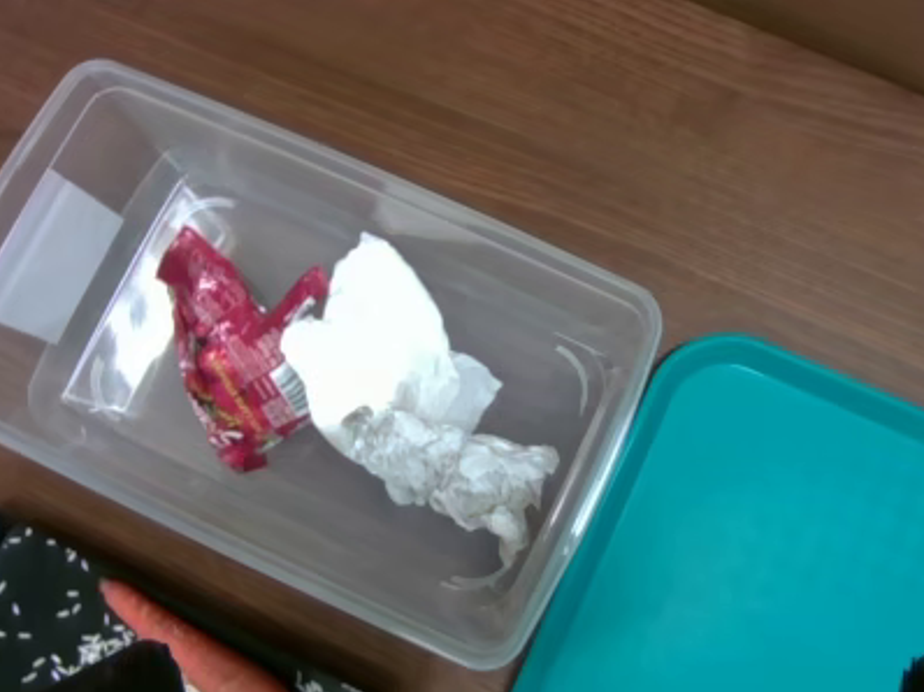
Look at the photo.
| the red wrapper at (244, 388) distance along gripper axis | 12 in. |
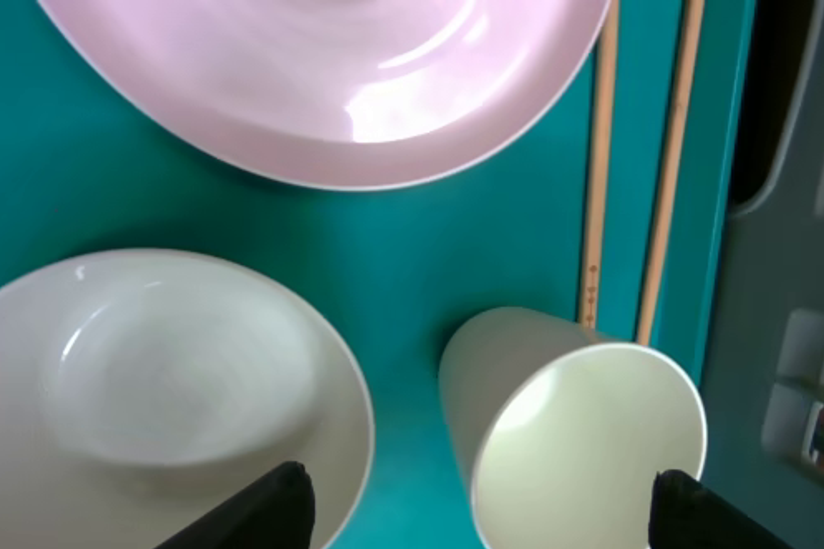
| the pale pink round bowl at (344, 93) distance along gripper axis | 5 in. |
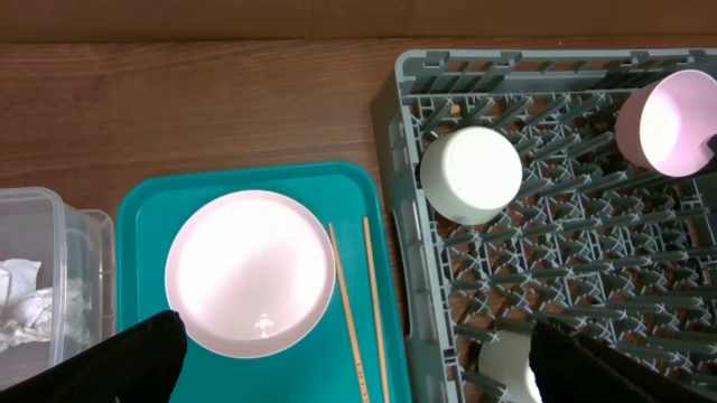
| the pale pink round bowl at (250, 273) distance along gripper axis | 11 in. |
